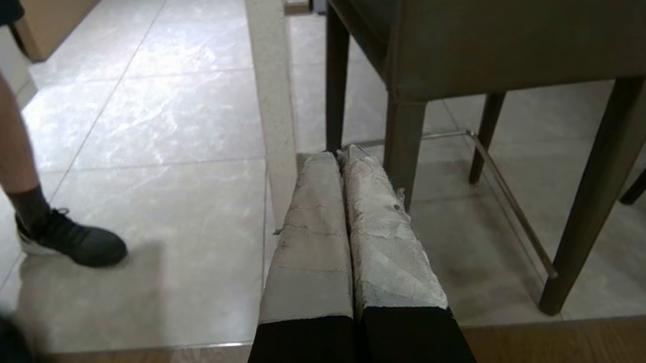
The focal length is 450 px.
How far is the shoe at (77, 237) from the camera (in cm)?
99.6
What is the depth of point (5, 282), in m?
1.032
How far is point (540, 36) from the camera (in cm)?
48.8
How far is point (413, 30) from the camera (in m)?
0.467
